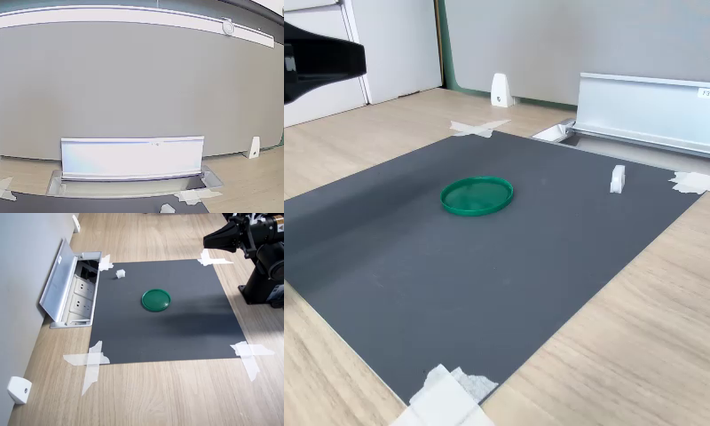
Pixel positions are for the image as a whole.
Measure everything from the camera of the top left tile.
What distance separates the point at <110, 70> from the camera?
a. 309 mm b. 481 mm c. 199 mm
b
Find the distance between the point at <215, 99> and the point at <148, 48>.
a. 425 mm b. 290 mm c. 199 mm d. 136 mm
c
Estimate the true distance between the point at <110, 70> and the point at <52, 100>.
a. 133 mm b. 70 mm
a
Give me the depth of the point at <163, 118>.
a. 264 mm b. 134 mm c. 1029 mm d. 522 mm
d
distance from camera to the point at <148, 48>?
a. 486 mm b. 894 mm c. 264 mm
a
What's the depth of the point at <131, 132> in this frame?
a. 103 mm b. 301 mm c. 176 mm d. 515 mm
d
